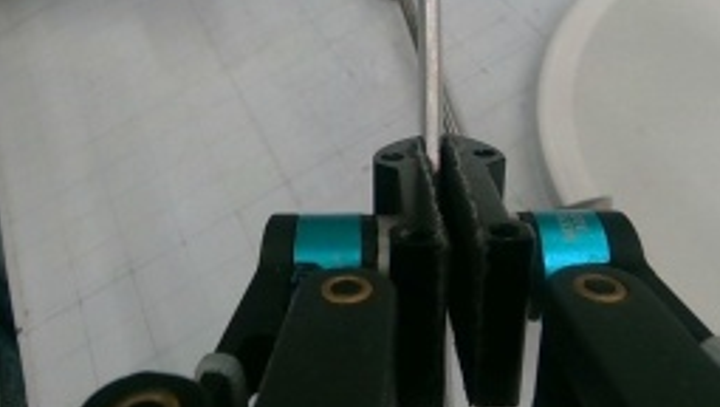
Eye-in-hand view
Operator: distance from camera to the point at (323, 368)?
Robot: 2.3 in.
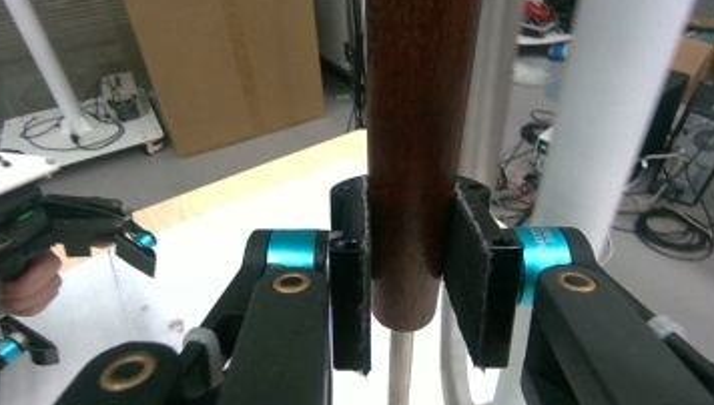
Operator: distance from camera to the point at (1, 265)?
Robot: 11.9 in.
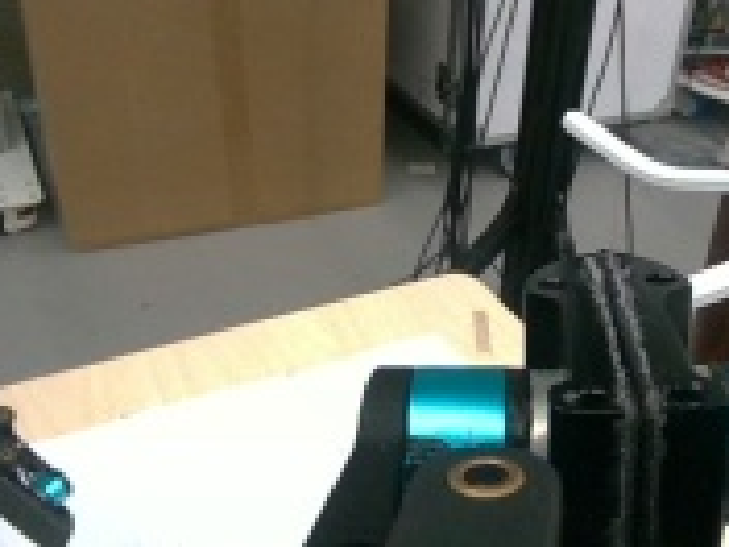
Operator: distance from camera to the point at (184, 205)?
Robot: 84.5 in.
